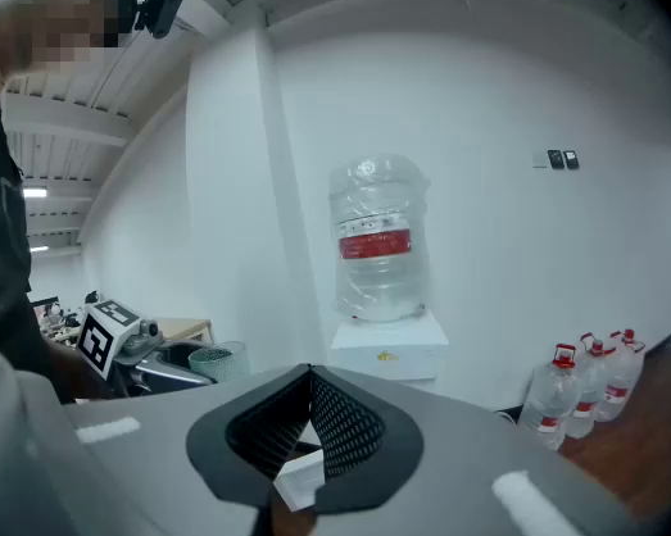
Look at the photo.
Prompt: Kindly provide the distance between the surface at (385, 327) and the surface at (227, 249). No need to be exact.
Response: Best guess: 72 cm.

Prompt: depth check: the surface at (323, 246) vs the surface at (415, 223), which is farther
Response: The surface at (323, 246) is deeper.

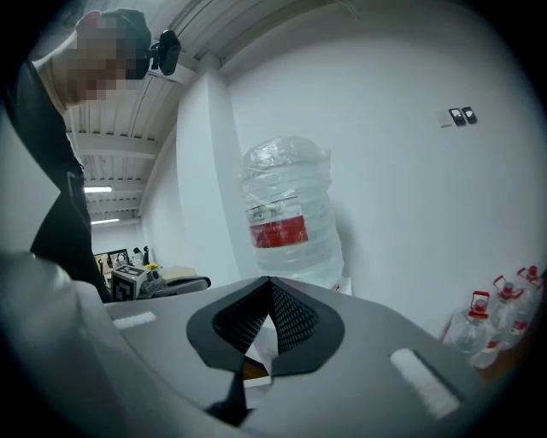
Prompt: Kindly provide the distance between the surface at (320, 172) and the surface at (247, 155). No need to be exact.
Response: Best guess: 19 cm.

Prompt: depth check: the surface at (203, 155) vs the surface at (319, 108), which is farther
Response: The surface at (203, 155) is deeper.

